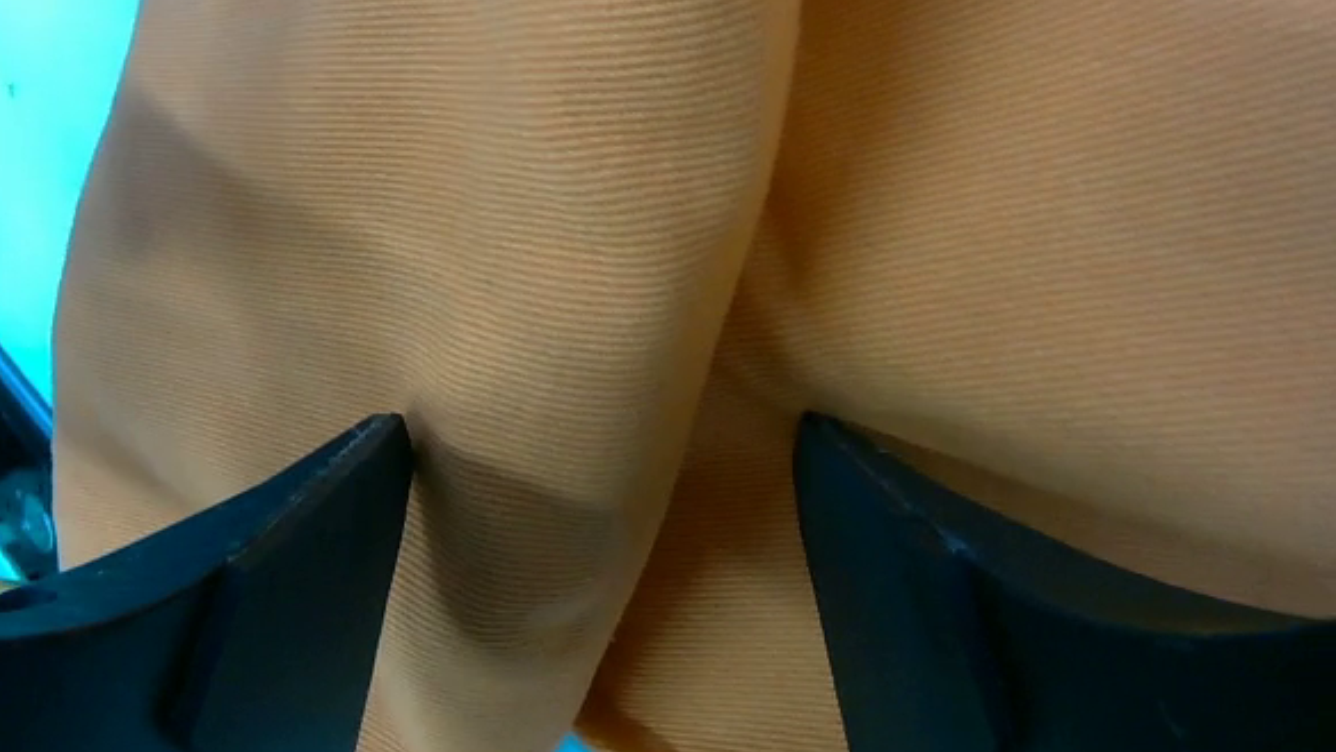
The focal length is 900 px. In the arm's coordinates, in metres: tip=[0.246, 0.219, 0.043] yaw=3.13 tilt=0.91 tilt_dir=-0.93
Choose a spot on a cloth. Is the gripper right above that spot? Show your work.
Cloth: at (597, 117)
Spot straight below the gripper: (597, 433)
Error right in the image ~ 0.021 m
Error up in the image ~ 0.050 m
Image right, in the arm's axes = (cos(yaw), sin(yaw)) = (cos(3.13), sin(3.13)) = (-1.000, 0.012)
Image up, in the arm's axes = (-sin(yaw), cos(yaw)) = (-0.012, -1.000)
Move = error right * image right + error up * image up = 0.021 * (-1.000, 0.012) + 0.050 * (-0.012, -1.000) = (-0.022, -0.050) m
Goal = tip + move = (0.246, 0.219) + (-0.022, -0.050) = (0.224, 0.169) m
Distance to move = sqrt((-0.022)**2 + (-0.050)**2) = 0.055 m
Lined up (within 0.02 m)? 0.055 >= 0.02, so no
